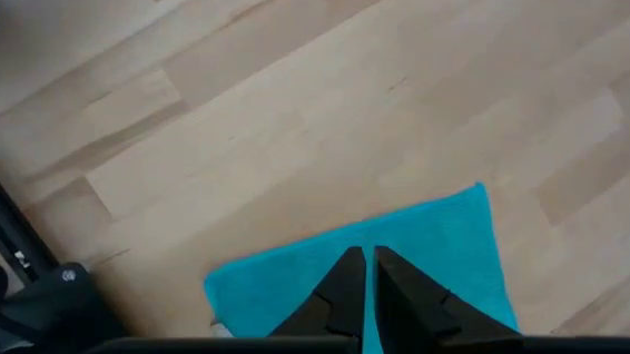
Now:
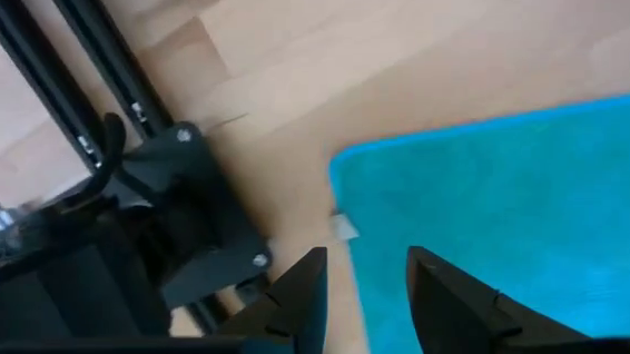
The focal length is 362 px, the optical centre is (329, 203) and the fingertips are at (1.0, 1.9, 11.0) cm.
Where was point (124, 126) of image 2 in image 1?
[6, 273]
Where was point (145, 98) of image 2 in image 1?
[29, 246]
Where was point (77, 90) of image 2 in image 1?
out of view
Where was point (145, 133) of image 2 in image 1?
[27, 277]
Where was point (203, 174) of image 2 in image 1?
[87, 307]
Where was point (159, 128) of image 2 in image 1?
[43, 271]
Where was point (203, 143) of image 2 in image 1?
[88, 279]
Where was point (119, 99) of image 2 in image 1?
[1, 250]
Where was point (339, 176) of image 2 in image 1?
[214, 291]
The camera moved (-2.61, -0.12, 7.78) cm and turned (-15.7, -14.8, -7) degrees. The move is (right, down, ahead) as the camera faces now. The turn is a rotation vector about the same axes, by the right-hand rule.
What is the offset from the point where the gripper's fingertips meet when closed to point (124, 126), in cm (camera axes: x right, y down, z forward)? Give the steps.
Same point in image 1: (6, 273)
Lens distortion: small, but the shift is too small to rely on once the turn is undone
Estimated depth ≈ 25.6 cm
Right of the camera ≈ -14.7 cm
Down from the camera ≈ -5.5 cm
Offset = (right, down, depth) − fingertips = (-14.7, -5.5, 25.6) − (1.0, 1.9, 11.0) = (-15.7, -7.4, 14.6) cm
Between the fingers? no
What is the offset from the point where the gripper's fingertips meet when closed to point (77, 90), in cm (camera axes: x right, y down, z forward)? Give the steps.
Same point in image 1: out of view, so can't triangulate
Estimated depth ≈ 26.2 cm
Right of the camera ≈ -18.5 cm
Down from the camera ≈ -8.3 cm
Offset = (right, down, depth) − fingertips = (-18.5, -8.3, 26.2) − (1.0, 1.9, 11.0) = (-19.5, -10.2, 15.2) cm
Between the fingers? no
